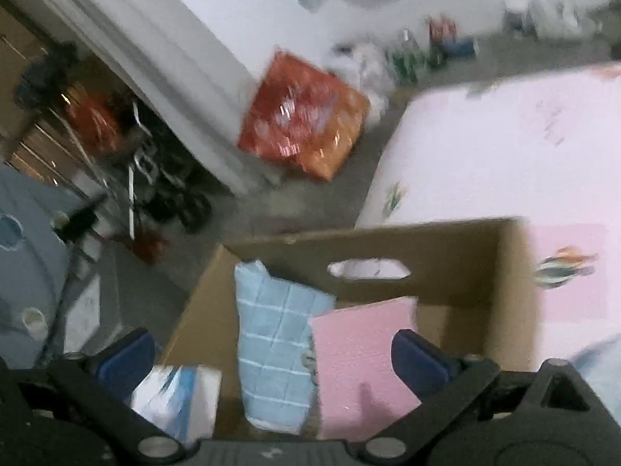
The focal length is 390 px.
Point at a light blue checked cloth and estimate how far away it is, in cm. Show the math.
Location: (276, 309)
Endpoints: (253, 425), (286, 281)
Span in the image = √((286 - 253)² + (425 - 281)²) = 148 px
Actual span ≈ 14.5 cm
Depth = focal length · actual span / span in the image = 390 · 14.5 / 148 = 38.2 cm
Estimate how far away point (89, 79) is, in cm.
179.8
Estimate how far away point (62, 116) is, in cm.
189.3
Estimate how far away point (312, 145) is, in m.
1.330
